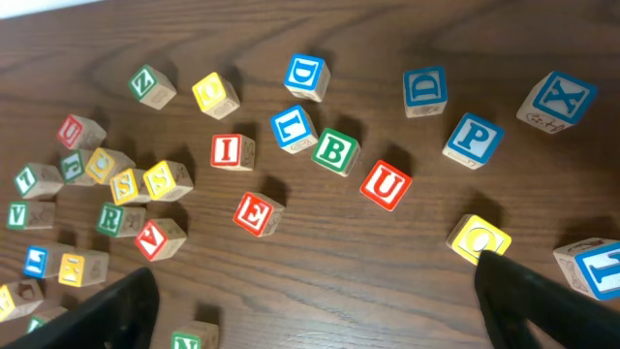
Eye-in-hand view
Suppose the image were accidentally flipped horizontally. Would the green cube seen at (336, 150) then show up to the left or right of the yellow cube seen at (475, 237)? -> right
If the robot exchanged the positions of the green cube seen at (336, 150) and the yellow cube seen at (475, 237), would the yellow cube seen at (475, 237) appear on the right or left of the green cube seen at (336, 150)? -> left
